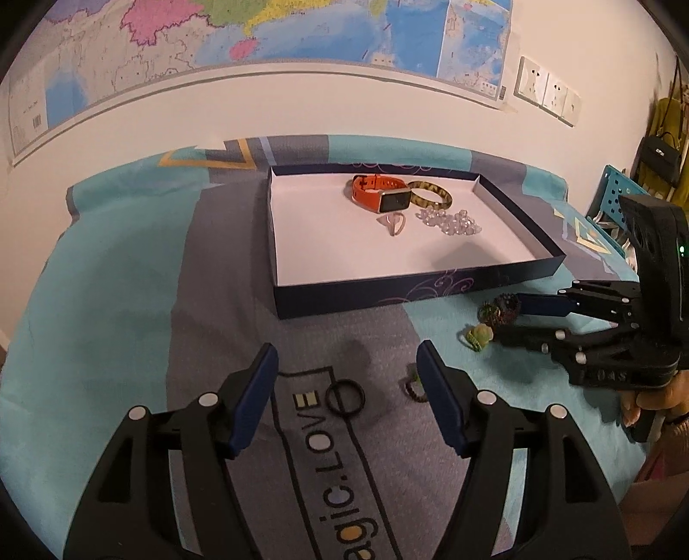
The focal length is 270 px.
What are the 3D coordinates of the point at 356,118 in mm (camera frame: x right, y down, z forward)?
(15, -230, 331)

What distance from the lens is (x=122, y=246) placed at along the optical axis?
0.666 feet

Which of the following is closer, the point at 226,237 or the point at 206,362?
the point at 206,362

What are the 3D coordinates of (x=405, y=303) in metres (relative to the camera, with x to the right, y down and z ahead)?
(0.044, 0.019, 0.193)

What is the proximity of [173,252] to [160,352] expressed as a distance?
105 mm

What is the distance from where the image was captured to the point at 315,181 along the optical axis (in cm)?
29.4

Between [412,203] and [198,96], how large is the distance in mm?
316

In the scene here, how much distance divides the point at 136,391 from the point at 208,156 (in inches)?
11.82

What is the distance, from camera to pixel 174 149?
11.17 inches

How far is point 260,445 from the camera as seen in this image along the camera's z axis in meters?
0.11

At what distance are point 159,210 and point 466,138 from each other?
48.6cm

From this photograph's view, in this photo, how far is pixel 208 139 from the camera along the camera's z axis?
0.963 ft

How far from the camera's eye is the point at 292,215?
0.25 m

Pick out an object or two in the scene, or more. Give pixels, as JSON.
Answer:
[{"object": "dark beaded necklace", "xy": [499, 310]}, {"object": "blue perforated rack", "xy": [616, 194]}, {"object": "black bag", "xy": [659, 155]}, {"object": "black ring", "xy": [346, 396]}, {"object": "mottled bangle", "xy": [433, 195]}, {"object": "small beaded ring", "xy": [414, 387]}]

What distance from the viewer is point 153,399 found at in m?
0.12

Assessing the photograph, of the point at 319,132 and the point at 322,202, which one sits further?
the point at 319,132

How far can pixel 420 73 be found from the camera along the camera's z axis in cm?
29.4

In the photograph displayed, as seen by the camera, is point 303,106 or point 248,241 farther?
point 303,106
